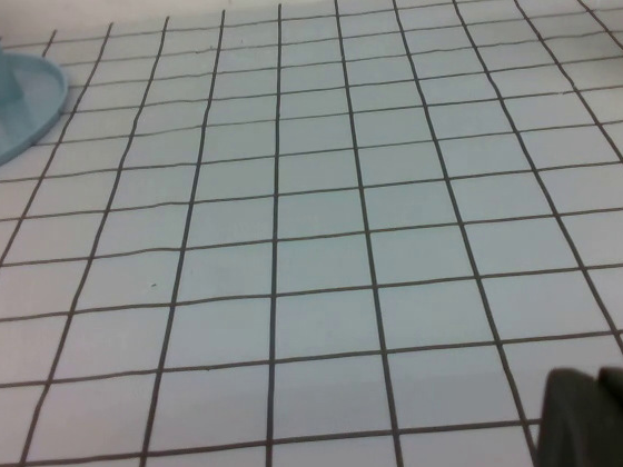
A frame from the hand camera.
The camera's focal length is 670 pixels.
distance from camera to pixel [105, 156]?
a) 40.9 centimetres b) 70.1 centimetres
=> a
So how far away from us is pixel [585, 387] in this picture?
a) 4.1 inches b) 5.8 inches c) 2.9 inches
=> a
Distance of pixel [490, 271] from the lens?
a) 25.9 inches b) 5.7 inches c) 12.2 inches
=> c
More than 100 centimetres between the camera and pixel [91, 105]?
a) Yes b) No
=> b
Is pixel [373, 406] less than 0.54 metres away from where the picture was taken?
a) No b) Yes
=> b
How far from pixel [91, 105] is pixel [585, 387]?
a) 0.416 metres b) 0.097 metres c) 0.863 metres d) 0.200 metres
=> a
